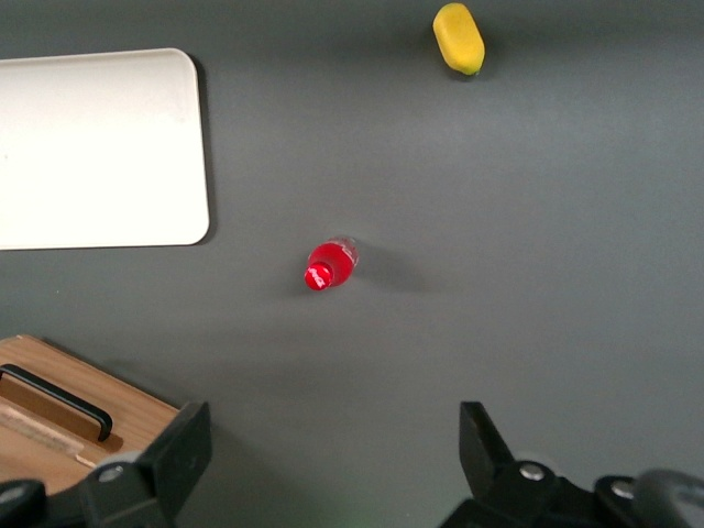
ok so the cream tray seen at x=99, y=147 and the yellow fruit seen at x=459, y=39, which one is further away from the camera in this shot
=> The cream tray.
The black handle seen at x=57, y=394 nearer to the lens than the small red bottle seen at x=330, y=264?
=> No.
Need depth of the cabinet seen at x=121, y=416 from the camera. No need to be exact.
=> About 59 cm.
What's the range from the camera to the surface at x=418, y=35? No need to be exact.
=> About 56 cm.
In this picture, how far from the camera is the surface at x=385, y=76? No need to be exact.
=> About 57 cm.
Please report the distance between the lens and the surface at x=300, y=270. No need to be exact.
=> About 62 cm.
